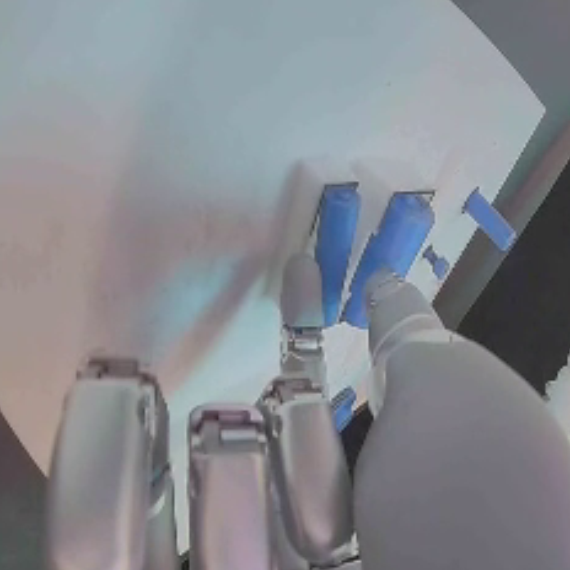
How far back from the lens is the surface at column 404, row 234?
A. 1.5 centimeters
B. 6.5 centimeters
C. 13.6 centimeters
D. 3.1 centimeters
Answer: C
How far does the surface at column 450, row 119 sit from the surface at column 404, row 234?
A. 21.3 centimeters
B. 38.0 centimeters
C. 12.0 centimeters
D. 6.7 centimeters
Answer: D
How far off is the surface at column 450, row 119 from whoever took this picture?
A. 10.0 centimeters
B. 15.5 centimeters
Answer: B
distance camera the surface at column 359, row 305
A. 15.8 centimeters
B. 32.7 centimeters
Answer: A
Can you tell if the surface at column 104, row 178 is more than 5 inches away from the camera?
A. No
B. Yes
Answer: A
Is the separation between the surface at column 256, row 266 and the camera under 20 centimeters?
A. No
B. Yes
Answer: B
